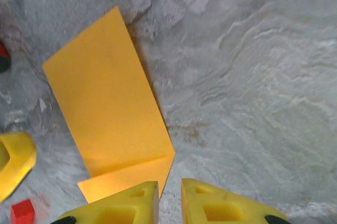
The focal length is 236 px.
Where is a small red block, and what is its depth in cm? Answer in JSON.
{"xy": [23, 216], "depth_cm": 41.1}
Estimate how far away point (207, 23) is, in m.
0.117
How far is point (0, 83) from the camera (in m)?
0.434
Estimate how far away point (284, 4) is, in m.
0.091
